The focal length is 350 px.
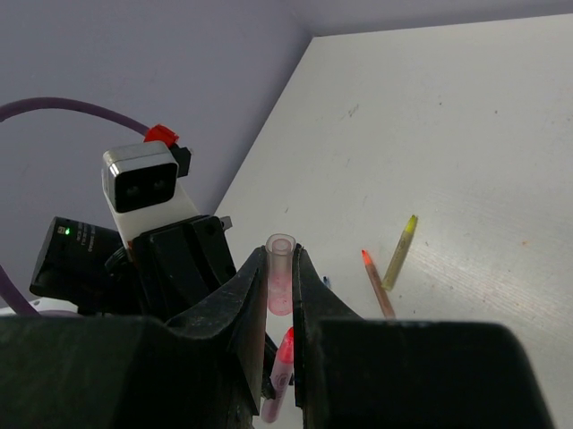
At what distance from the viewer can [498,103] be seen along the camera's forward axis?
1.503 feet

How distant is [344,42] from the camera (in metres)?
0.739

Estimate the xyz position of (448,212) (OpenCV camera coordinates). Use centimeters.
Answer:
(19.8, 0.0, 44.8)

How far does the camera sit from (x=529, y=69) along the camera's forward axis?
1.467 ft

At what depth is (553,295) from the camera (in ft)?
1.127

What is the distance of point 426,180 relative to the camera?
48.6 cm

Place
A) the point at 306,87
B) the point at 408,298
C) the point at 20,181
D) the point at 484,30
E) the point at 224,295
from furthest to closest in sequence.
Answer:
the point at 306,87 > the point at 20,181 > the point at 484,30 > the point at 408,298 > the point at 224,295

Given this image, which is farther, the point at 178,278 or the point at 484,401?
the point at 178,278

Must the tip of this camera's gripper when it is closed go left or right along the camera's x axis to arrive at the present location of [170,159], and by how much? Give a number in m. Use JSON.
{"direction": "left", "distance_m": 0.077}

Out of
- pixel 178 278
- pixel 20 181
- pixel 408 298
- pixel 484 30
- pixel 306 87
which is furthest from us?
pixel 306 87

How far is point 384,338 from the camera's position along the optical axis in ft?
0.110

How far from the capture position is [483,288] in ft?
1.275

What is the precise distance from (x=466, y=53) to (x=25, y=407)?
2.038ft

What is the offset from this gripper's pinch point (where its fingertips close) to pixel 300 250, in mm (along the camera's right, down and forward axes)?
(8, -3, -7)

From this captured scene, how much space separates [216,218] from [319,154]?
43.1 cm

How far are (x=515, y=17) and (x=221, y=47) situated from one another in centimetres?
53.6

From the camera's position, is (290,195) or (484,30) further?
(290,195)

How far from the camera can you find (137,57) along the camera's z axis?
657 millimetres

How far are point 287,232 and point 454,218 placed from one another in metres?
0.288

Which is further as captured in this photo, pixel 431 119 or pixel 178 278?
pixel 431 119

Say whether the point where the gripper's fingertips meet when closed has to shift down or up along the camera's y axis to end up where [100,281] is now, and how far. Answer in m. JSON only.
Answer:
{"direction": "down", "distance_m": 0.036}

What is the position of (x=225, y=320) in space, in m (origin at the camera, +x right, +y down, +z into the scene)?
(-0.015, 0.023, 0.075)

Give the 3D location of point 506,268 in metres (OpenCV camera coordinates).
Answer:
(0.232, 0.061, 0.380)

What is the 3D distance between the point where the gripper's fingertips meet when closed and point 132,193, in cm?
13.3

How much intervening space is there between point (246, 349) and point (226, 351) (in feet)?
0.070

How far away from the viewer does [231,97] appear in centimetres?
79.3

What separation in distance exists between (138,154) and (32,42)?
521mm
